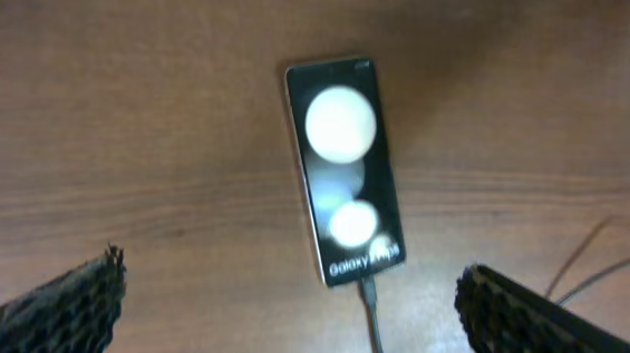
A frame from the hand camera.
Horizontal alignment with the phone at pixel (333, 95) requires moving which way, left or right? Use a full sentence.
The side of the gripper that the phone at pixel (333, 95) is on is the right.
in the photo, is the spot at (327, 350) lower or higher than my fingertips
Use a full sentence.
In the photo, the spot at (327, 350) appears lower than the fingertips.
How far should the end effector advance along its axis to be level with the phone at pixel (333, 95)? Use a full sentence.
In the gripper's forward direction, the gap from the tips to the phone at pixel (333, 95) measures 18.1cm.
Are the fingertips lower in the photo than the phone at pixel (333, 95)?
Yes.
